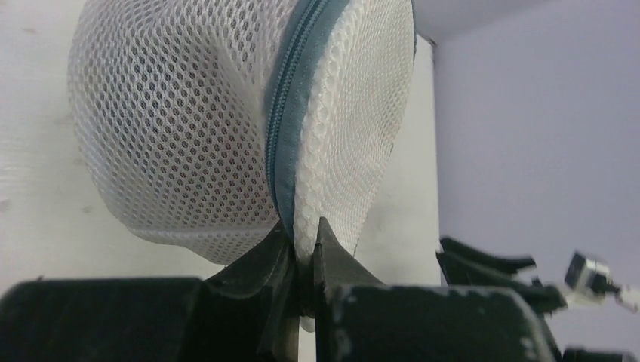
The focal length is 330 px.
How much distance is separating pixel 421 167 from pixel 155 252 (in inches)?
23.97

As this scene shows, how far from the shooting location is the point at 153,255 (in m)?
0.351

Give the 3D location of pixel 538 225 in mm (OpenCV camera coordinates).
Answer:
(487, 90, 715)

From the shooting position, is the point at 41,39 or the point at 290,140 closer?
the point at 290,140

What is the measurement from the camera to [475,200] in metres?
0.814

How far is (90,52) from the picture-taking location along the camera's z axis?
0.469 feet

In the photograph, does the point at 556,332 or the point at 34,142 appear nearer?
the point at 34,142

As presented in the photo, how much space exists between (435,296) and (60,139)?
373mm

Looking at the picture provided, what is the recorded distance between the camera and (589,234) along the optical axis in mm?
651

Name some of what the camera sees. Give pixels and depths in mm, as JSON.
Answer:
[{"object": "grey zip", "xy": [291, 114], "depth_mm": 98}]

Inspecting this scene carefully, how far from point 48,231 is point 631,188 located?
2.952 feet

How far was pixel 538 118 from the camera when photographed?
0.734 metres

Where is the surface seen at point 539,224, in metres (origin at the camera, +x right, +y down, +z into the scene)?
(0.488, 0.087, 0.713)

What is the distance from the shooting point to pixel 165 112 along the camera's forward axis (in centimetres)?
14.2

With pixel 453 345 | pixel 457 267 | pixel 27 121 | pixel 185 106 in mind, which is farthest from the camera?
pixel 457 267

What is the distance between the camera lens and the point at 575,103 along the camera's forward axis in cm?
68.7

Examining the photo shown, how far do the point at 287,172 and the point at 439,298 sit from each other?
0.073 m

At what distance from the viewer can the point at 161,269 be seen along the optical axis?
355mm
